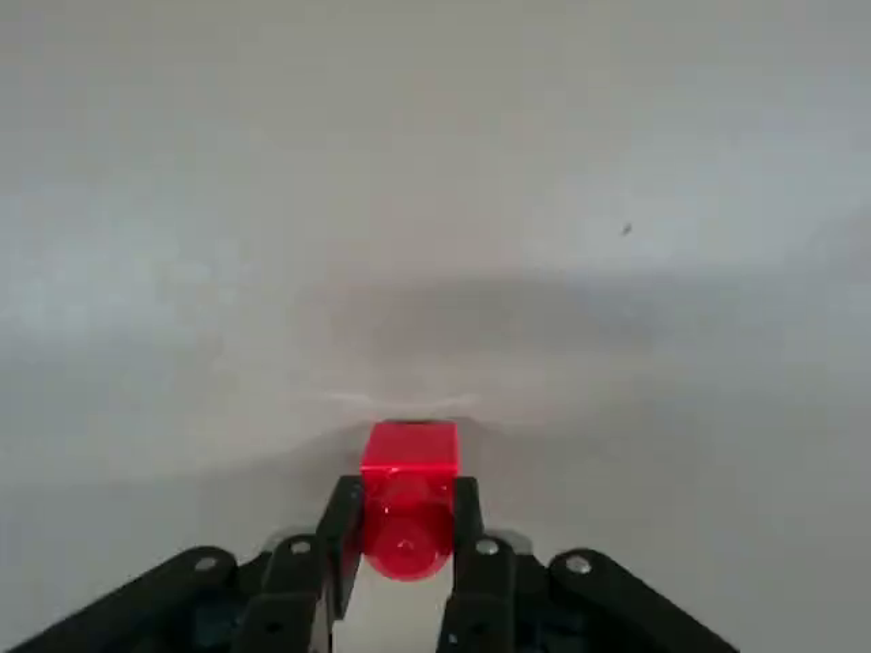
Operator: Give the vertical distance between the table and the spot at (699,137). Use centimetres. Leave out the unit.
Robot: 0.0
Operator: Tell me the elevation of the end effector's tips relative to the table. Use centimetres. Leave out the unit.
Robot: 4.3
